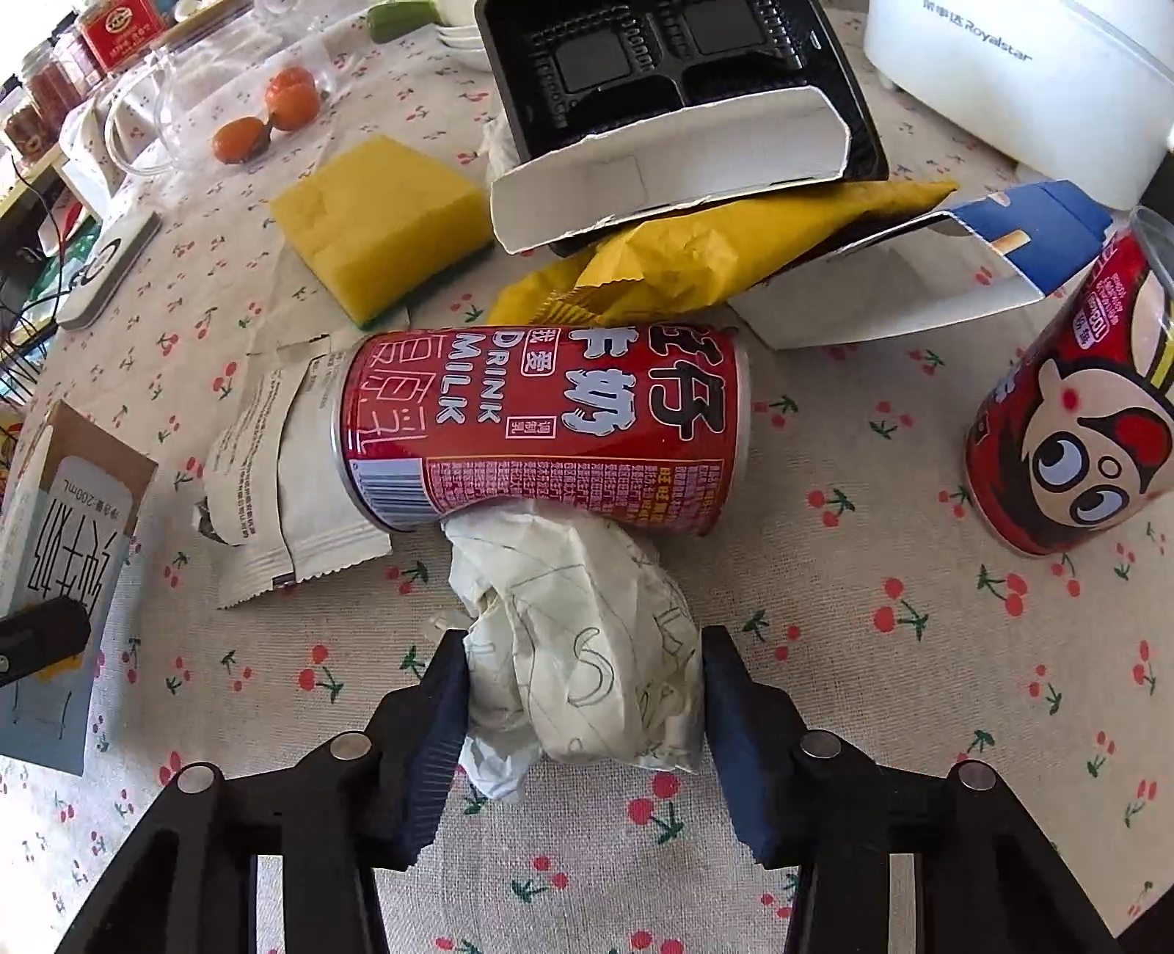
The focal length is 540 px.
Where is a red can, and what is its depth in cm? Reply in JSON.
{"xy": [629, 425], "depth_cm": 9.3}
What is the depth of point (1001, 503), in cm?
10.6
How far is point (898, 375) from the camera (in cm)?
13.9
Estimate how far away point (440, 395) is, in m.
0.098
